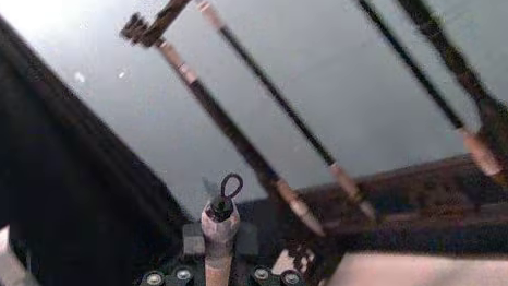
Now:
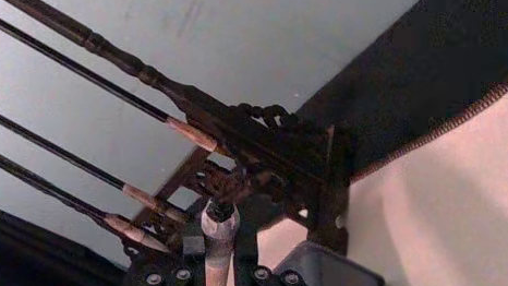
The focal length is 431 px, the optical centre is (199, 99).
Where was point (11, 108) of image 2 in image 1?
[176, 35]
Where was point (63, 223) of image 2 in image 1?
[155, 153]
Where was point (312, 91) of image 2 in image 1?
out of view
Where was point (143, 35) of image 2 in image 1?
hidden
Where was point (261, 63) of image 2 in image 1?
hidden
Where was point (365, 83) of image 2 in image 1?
out of view
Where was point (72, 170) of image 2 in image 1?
[198, 112]
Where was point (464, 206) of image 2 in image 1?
out of view
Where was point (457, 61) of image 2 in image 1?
out of view
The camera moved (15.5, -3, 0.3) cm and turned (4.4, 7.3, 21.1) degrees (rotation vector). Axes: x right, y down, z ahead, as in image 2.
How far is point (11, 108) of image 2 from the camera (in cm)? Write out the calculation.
Same point in image 1: (176, 35)
Lens distortion: small
With the camera's turn undone = (176, 35) rotated by (-4.4, -7.3, -21.1) degrees = (106, 90)
Shift in x = 106 - 11 = 95 px
Pixels from centre = 106 - 199 = -93 px
Depth = (focal length * move right - pixels from centre * move ahead) / shift = (431 * 15.5 - (-93) * 0.3) / 95 = (6680.5 - (-27.9)) / 95 = 6708.4 / 95 = 70.6 cm
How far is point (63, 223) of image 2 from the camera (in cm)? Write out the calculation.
Same point in image 1: (155, 153)
Lens distortion: small
With the camera's turn undone = (155, 153) rotated by (-4.4, -7.3, -21.1) degrees = (128, 211)
Shift in x = 128 - 63 = 65 px
Pixels from centre = 128 - 199 = -71 px
Depth = (focal length * move right - pixels from centre * move ahead) / shift = (431 * 15.5 - (-71) * 0.3) / 65 = (6680.5 - (-21.3)) / 65 = 6701.8 / 65 = 103.1 cm
